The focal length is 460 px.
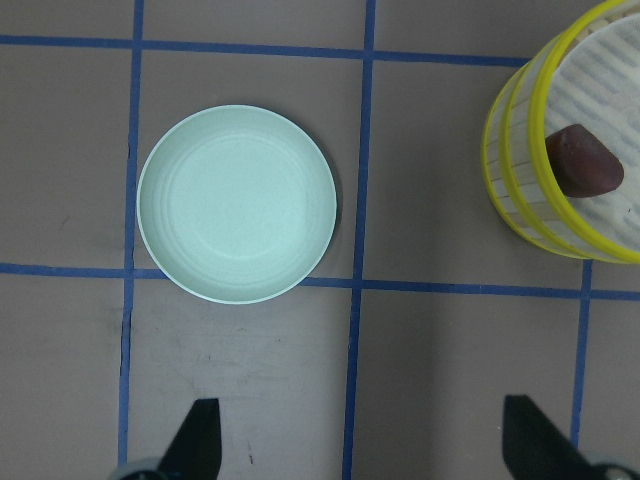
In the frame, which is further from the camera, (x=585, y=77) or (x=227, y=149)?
(x=227, y=149)

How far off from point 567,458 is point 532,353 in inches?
16.51

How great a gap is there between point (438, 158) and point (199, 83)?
0.262 metres

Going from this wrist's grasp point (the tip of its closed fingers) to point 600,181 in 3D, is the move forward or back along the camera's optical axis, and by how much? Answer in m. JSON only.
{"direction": "forward", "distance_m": 0.196}

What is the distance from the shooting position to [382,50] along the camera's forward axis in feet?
1.582

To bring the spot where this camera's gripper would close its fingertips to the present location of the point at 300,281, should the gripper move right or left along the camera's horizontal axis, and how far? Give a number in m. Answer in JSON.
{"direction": "left", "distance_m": 0.036}

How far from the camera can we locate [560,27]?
18.92 inches

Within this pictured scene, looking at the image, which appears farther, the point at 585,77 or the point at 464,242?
the point at 464,242

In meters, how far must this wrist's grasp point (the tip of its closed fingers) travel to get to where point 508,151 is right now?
0.324

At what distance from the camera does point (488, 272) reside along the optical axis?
1.606 feet

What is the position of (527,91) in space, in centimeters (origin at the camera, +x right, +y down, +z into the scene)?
(16.7, -12.2, 38.1)

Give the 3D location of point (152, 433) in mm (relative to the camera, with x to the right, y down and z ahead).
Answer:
(-185, 209, 497)

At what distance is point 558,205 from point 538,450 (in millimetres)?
286

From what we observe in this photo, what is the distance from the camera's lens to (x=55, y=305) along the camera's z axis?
1.618 feet

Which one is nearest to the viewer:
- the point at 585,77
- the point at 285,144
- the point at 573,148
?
the point at 573,148

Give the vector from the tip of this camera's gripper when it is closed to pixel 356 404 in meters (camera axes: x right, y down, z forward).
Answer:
(0.023, 0.118, 0.334)

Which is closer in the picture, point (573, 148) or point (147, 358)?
point (573, 148)

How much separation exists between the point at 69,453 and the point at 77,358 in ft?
0.344

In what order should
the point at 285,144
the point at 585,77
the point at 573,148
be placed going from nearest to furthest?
the point at 573,148
the point at 585,77
the point at 285,144

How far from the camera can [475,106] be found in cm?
48.4

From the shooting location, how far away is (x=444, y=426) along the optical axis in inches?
19.49

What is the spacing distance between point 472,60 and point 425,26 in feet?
0.198

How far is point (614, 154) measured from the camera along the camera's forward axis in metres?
0.398

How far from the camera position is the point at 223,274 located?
0.486m

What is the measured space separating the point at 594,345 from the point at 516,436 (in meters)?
0.426

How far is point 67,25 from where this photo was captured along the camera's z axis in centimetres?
48.3

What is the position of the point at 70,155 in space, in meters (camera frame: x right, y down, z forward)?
(-0.268, -0.088, 0.487)
